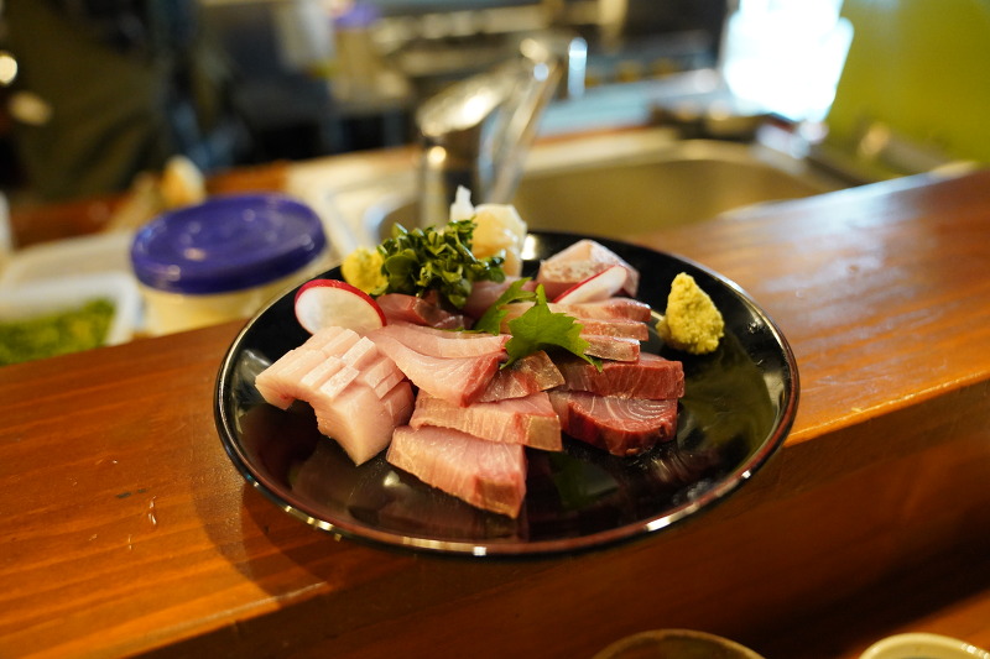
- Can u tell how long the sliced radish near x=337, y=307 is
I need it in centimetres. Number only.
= 3.8
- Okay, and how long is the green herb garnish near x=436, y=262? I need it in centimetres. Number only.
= 5.0
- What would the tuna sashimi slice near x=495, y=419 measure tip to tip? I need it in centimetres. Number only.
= 5.5
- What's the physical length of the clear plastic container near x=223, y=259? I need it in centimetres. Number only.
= 11.2
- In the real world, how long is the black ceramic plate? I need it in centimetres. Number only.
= 20.4
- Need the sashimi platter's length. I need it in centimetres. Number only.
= 22.6
